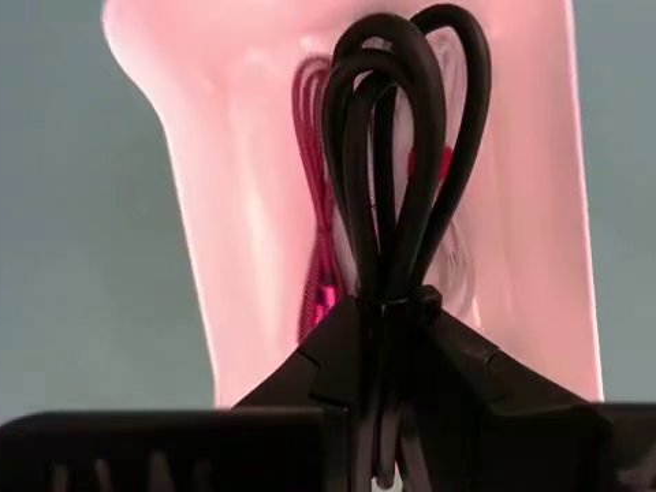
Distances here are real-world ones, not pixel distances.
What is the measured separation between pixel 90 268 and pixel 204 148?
4.59 inches

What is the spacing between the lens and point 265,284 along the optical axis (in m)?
0.233

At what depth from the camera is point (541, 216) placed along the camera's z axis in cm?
20.2

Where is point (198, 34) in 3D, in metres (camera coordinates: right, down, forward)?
(-0.049, -0.081, 0.171)

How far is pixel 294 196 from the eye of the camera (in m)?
0.222

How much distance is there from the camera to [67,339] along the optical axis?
266 mm

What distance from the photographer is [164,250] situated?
0.804 feet

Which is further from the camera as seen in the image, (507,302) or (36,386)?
(36,386)

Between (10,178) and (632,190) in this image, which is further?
(10,178)

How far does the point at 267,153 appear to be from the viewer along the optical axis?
21.9 centimetres

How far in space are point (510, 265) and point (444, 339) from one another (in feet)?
0.475

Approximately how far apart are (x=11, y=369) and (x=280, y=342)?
0.172m

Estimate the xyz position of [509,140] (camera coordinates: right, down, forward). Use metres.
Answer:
(0.083, -0.049, 0.198)

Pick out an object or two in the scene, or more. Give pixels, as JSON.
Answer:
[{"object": "black USB-C cable", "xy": [401, 151]}, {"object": "magenta-pink cable", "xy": [323, 222]}]

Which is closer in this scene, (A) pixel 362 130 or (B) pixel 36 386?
(A) pixel 362 130

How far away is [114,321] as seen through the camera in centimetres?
25.8

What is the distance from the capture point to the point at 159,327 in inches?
10.02

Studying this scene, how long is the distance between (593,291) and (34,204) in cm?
30.3
